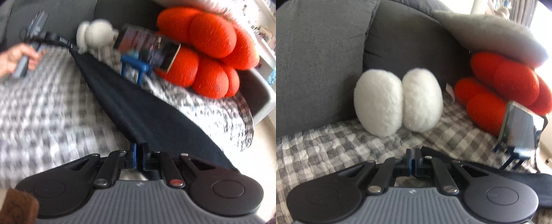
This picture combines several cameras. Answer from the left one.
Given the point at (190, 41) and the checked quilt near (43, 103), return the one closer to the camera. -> The checked quilt near (43, 103)
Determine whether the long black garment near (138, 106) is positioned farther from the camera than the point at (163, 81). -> Nope
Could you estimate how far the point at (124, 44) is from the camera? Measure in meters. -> 0.295 meters
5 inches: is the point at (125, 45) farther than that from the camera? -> Yep
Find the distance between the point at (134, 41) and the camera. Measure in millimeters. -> 282 millimeters
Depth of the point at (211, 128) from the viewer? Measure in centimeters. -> 26.5 centimeters
